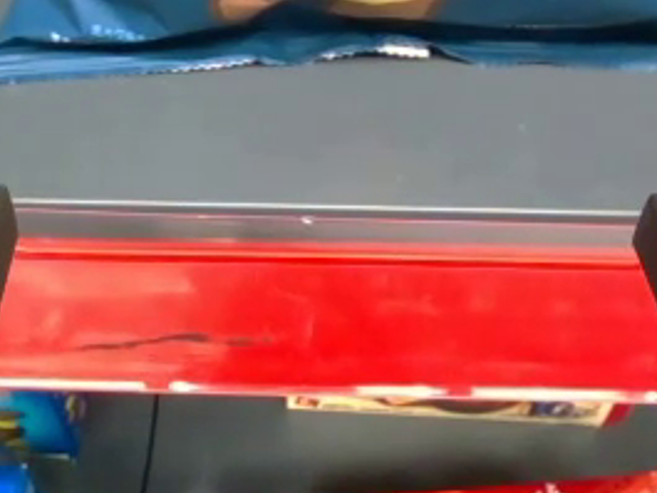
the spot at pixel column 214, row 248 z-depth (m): 0.189
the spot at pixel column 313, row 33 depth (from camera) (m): 0.226
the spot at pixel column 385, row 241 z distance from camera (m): 0.191
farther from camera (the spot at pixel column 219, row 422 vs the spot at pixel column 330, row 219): spot at pixel column 219, row 422
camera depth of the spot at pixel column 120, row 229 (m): 0.188
